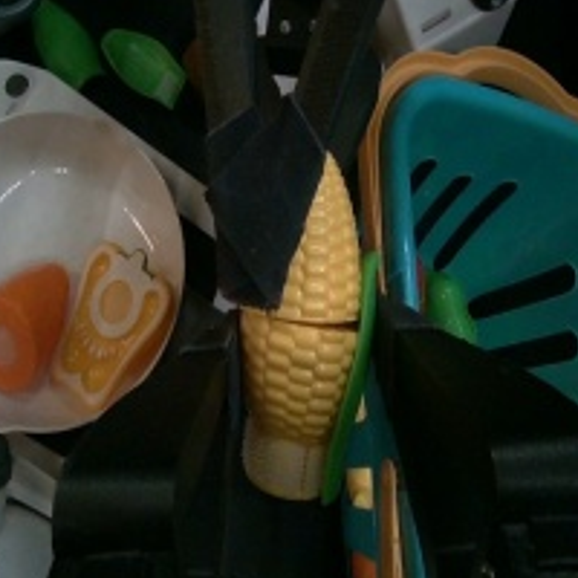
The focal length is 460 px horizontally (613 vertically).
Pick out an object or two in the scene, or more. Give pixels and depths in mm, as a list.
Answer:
- corn (299, 336): 111 mm
- teal basket (507, 192): 281 mm

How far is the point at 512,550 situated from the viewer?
0.07 meters

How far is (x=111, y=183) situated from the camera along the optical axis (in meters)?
0.23

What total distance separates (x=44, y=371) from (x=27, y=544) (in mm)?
55

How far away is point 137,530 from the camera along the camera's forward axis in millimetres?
71

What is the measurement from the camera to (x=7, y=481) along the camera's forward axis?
0.18 m

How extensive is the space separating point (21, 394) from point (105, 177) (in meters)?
0.09

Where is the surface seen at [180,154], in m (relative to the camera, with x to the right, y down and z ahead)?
(-0.071, -0.066, 0.297)

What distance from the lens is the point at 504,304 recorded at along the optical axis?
1.049 feet

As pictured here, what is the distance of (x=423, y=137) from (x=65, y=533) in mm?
215

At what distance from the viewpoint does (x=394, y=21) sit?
0.834 feet

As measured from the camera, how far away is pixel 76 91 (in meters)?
0.27

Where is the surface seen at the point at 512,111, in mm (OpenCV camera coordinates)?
(117, -69, 235)

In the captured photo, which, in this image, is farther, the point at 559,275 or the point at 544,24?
the point at 544,24

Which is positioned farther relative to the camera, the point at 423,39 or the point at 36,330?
the point at 423,39

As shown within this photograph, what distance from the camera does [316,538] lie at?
11.19 inches

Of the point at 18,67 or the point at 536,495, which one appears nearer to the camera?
the point at 536,495

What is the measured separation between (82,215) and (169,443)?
0.583ft
